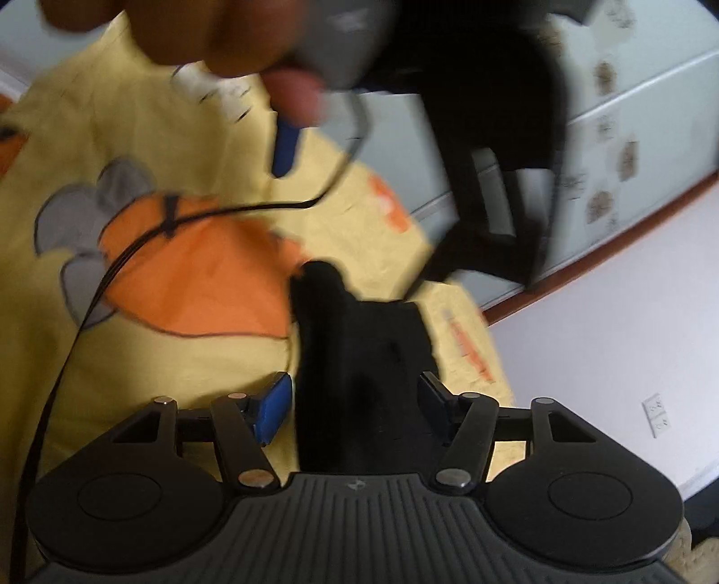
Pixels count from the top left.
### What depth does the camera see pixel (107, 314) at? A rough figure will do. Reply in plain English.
The camera is separated from pixel (107, 314) by 10 cm.

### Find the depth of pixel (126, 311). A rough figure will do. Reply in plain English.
Seen from the camera, pixel (126, 311) lies at a depth of 10 cm.

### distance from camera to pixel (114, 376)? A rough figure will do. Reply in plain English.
Pixel (114, 376) appears at a camera distance of 9 cm.

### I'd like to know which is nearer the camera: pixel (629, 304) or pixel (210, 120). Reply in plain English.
Of pixel (629, 304) and pixel (210, 120), the one in front from the camera's view is pixel (210, 120).

